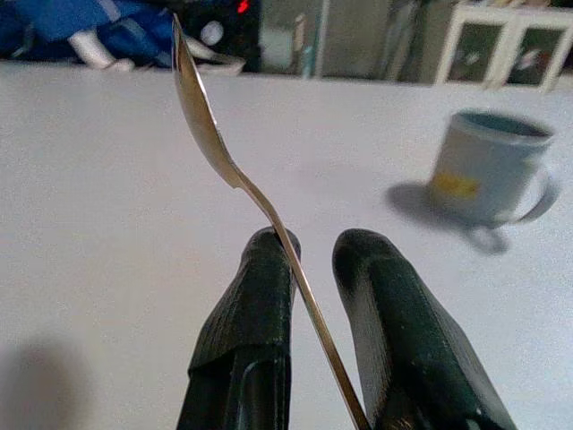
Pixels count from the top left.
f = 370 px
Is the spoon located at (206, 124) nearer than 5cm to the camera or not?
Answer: Nope
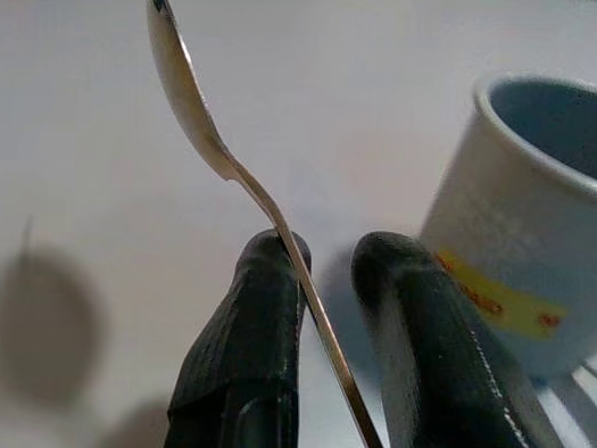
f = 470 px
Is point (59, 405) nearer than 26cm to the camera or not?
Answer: Yep
